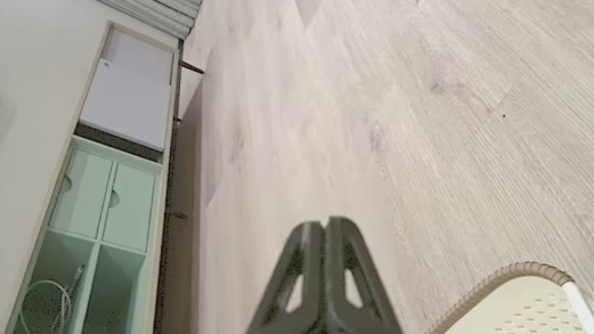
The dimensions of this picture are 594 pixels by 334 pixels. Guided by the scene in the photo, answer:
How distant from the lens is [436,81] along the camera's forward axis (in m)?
0.982

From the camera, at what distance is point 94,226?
1766 mm

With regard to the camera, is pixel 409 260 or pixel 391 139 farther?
pixel 391 139

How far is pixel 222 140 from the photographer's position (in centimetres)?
220.6

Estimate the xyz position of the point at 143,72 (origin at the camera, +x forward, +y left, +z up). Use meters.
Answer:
(2.574, 0.685, 0.420)

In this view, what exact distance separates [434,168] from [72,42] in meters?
2.869

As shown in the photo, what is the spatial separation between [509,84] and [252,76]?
1414 mm

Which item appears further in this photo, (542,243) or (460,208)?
(460,208)

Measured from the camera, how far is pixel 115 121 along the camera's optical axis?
2.210 m

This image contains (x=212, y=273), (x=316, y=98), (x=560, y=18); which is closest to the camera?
(x=560, y=18)

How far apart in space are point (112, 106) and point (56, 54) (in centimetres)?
106.0

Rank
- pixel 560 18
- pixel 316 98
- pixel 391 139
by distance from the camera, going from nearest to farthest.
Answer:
pixel 560 18 → pixel 391 139 → pixel 316 98

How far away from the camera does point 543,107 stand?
2.393 ft

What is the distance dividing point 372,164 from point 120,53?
6.081ft

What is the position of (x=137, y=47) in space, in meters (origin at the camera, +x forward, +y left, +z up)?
(2.714, 0.750, 0.563)

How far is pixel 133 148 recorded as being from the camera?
218.8 centimetres

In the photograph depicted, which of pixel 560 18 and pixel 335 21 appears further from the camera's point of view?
pixel 335 21

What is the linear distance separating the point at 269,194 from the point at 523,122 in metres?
0.888

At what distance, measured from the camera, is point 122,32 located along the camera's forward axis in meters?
2.748

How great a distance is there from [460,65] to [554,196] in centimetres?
33.5

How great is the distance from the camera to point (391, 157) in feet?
3.397

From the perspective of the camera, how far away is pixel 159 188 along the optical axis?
2047mm

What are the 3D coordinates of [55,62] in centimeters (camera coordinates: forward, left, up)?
(301.9, 126.0, 54.6)
